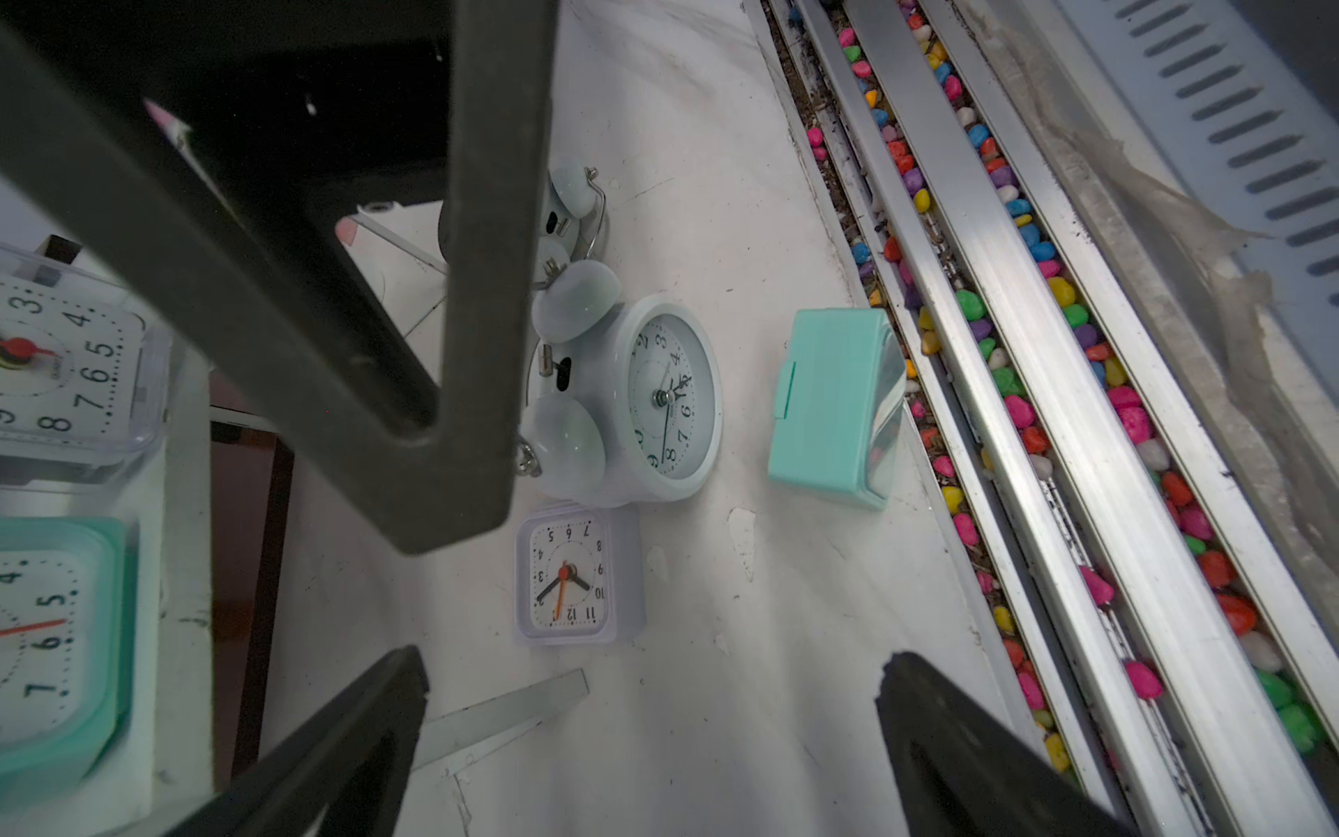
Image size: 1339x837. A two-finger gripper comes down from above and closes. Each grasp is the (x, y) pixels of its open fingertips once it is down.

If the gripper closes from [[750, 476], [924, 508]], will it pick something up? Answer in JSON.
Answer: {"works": true}

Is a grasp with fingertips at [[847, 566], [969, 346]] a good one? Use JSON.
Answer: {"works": false, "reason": "slips"}

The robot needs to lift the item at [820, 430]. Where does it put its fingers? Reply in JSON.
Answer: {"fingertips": [[766, 409], [928, 428]]}

